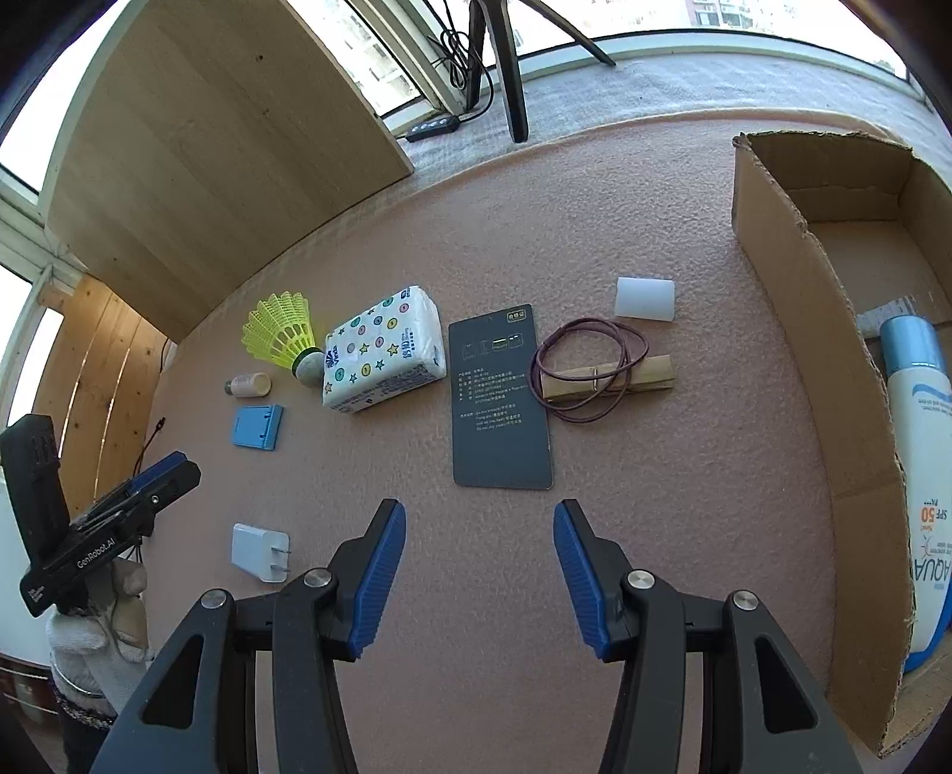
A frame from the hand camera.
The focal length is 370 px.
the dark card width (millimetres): 43
